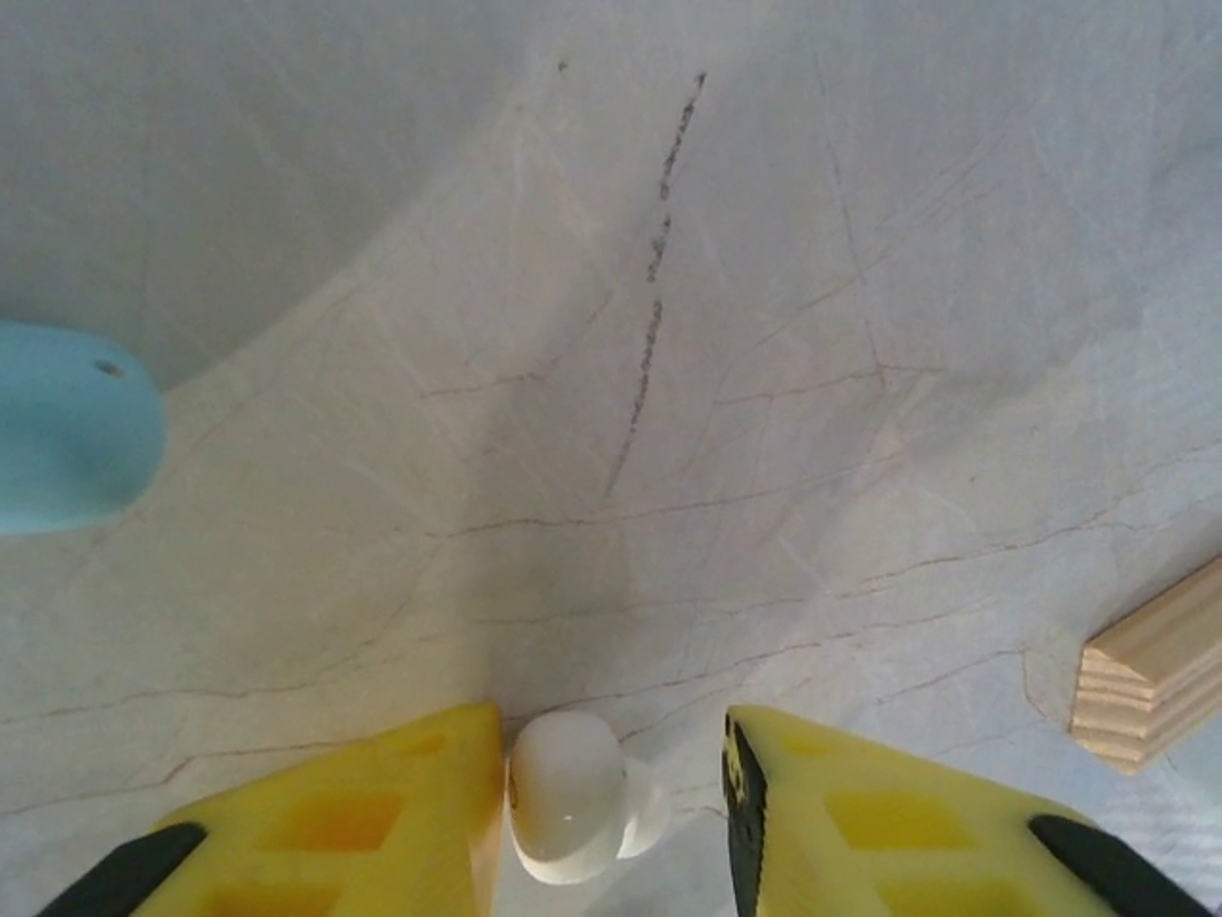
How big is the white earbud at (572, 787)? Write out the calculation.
True span ≈ 2.2 cm
Edges: (537, 716), (612, 866)
Span in pixels = √((612 - 537)² + (866 - 716)²) = 168 px
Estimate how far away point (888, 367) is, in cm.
10.1
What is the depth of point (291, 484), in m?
0.07
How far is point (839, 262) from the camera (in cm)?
9.1
